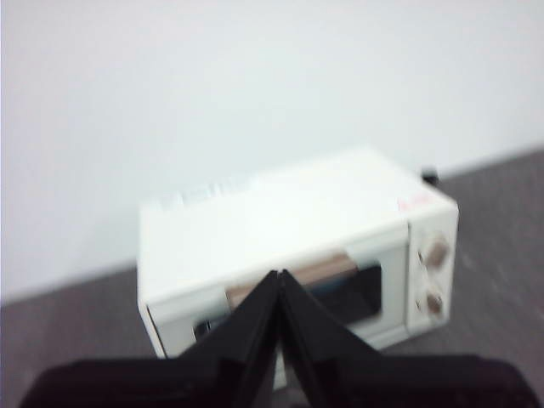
**Question:** If I'm looking through this camera, how far away is the oven at (297, 230)?
**Answer:** approx. 437 millimetres

**Question:** depth from camera for the spot at pixel (5, 119)
**Answer:** approx. 583 millimetres

**Question:** As seen in the photo, which lies farther from the camera: the spot at pixel (337, 171) or the spot at pixel (250, 77)?
**Answer:** the spot at pixel (250, 77)

